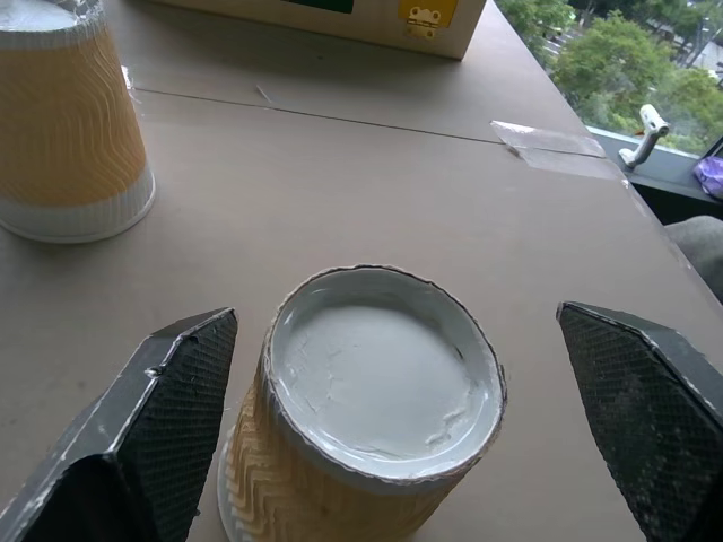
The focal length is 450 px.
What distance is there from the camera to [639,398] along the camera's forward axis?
0.07m

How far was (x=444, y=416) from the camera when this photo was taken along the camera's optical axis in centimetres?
9.2

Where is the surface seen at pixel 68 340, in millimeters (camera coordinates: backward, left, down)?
(-166, 109, 26)

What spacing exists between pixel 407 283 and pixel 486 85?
359 mm

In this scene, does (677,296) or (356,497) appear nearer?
(356,497)

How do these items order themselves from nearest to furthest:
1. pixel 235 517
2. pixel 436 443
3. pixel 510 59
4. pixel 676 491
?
pixel 676 491 < pixel 436 443 < pixel 235 517 < pixel 510 59

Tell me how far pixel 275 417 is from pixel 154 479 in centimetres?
2.7

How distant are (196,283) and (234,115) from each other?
0.14 meters

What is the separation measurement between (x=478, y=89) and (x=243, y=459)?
380 millimetres

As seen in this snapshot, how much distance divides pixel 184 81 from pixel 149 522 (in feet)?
0.97

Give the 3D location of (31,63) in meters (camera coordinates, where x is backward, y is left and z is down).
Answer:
(-0.151, 0.113, -0.073)

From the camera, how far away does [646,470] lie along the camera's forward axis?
7.0cm

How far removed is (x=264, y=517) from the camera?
10.7 centimetres

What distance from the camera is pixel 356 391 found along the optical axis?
0.09m

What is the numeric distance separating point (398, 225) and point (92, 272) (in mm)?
151

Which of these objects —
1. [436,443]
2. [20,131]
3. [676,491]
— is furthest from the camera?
[20,131]

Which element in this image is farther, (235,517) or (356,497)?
(235,517)

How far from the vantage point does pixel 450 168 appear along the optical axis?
30.1 centimetres

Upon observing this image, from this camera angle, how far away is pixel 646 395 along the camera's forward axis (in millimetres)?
71

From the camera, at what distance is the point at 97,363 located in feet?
0.53

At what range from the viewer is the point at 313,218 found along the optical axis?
0.774 ft

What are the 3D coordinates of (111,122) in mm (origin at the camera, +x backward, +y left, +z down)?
(-180, 101, -62)

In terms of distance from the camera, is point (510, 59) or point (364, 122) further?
point (510, 59)
